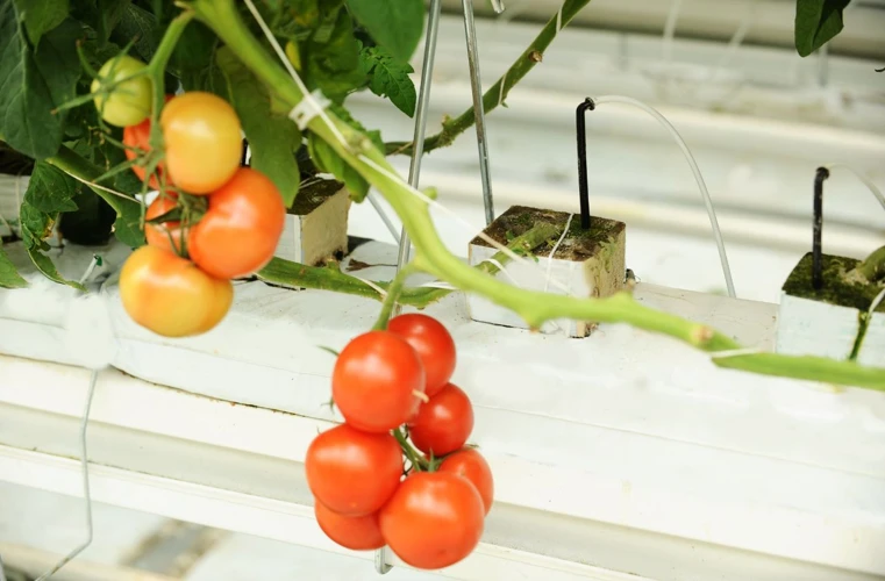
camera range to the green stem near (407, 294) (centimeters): 114.9
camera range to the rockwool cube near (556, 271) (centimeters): 124.1
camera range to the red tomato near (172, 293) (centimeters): 89.0
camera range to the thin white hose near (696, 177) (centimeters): 135.9
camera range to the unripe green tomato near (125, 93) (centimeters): 90.0
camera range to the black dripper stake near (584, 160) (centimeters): 127.0
